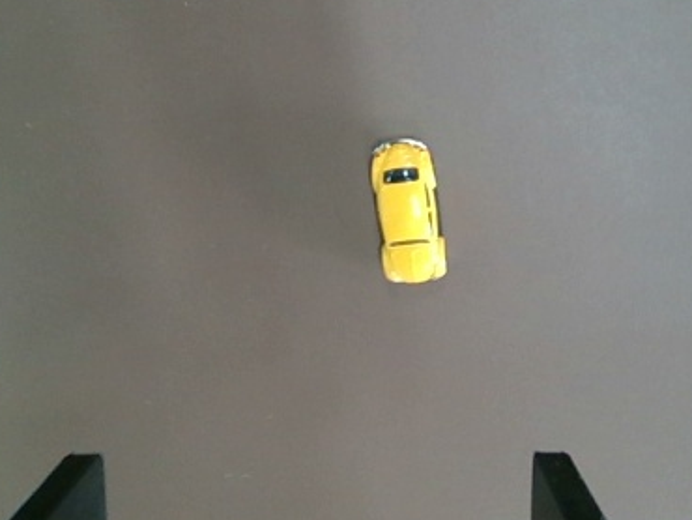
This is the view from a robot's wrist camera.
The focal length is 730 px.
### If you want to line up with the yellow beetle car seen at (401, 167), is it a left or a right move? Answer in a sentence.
With respect to the fingers, the yellow beetle car seen at (401, 167) is located on the right.

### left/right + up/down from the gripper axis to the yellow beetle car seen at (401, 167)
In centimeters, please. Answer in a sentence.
In the gripper frame, pointing the fingers straight at the yellow beetle car seen at (401, 167) calls for a shift of 3.4cm to the right and 4.7cm up.

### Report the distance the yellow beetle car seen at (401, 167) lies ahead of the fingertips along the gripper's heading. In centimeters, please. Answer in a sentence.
Moving straight along its axis, the tool tip reaches the level of the yellow beetle car seen at (401, 167) after 36.1cm.

